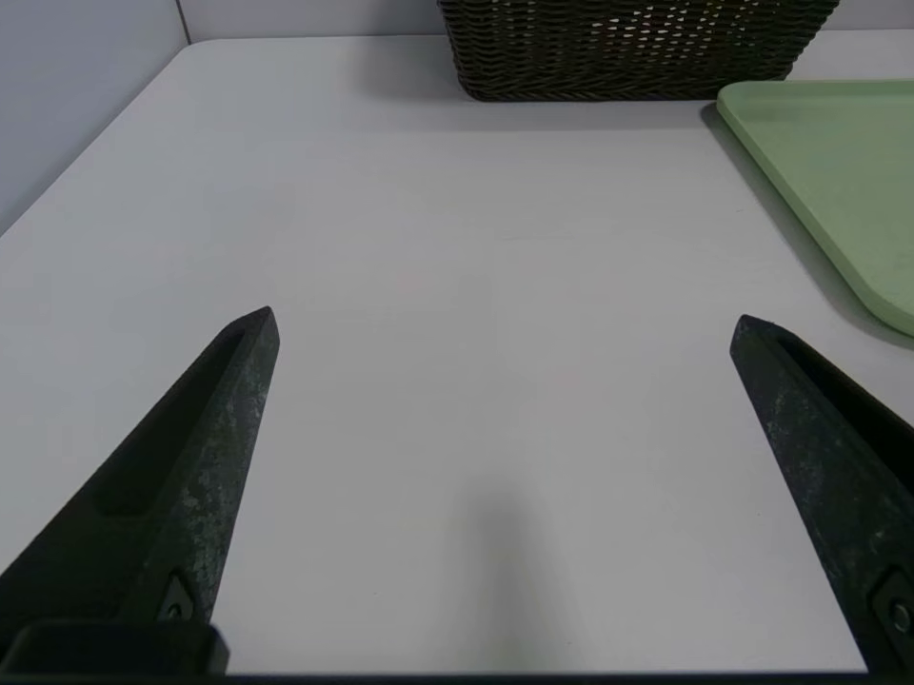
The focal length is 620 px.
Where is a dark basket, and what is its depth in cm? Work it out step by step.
Position in the image: (540, 48)
Edges: (452, 50), (802, 50)
Apparent size = 802 - 452 = 350 px
Actual size ≈ 24.1 cm
Depth = focal length * actual size / apparent size = 620 * 24.1 / 350 = 42.7 cm
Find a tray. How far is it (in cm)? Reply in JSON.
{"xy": [912, 165], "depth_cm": 36.0}
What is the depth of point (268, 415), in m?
0.232
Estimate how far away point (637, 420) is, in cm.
22.6
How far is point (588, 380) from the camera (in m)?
0.242
